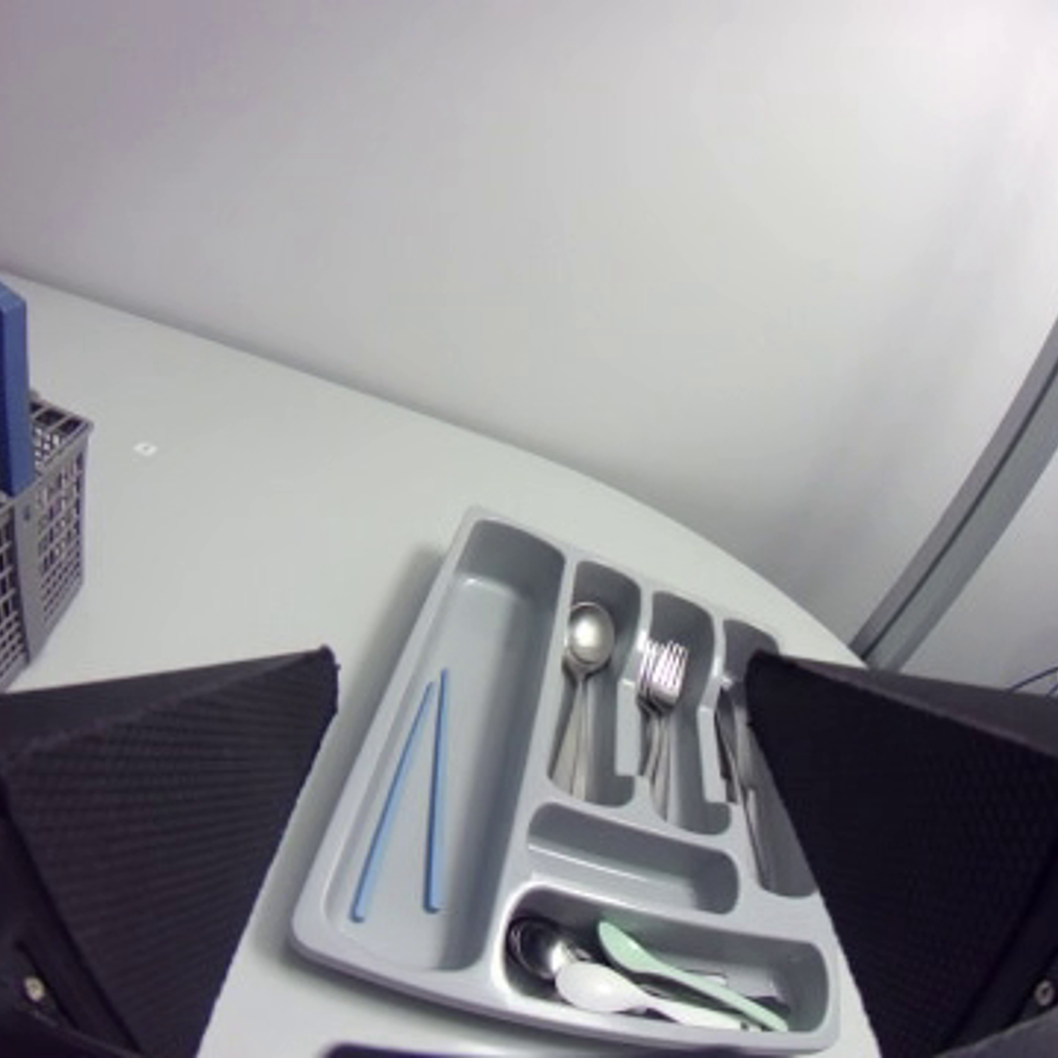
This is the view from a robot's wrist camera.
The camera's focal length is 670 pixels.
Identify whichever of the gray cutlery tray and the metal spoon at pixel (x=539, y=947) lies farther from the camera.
the gray cutlery tray
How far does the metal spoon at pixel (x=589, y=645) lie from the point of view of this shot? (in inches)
19.4 inches
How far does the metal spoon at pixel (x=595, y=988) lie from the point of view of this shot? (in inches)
9.7 inches
